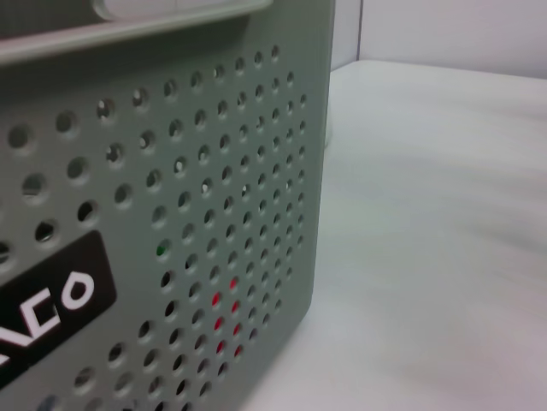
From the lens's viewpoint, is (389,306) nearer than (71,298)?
No

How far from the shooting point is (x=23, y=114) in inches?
3.77

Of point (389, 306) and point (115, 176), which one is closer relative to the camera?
point (115, 176)

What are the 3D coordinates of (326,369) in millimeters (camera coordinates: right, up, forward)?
(27, -73, 237)

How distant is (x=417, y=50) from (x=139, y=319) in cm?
71.8

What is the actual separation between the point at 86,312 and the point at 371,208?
27.8cm

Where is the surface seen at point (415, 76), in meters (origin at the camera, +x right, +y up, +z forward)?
(0.198, 0.178, 0.703)

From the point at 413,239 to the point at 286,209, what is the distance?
0.160m

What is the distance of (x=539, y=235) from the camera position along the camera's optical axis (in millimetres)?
338

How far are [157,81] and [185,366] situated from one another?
0.088 m

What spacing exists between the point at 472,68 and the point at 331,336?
0.598 meters

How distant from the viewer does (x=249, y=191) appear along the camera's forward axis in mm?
172

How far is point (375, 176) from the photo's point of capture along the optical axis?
42.1cm

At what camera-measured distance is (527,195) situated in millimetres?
387

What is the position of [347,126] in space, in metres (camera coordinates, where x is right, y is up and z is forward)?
(0.081, 0.085, 0.533)

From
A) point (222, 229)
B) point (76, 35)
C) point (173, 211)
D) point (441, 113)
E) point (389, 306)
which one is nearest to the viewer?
point (76, 35)

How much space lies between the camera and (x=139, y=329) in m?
0.139

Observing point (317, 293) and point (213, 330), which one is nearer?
point (213, 330)

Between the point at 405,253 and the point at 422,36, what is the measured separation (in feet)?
1.723

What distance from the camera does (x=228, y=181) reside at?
0.160 metres

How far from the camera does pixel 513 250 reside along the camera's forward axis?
32.2 centimetres

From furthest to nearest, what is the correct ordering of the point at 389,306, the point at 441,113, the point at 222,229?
the point at 441,113 → the point at 389,306 → the point at 222,229

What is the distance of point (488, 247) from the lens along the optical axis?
12.81 inches
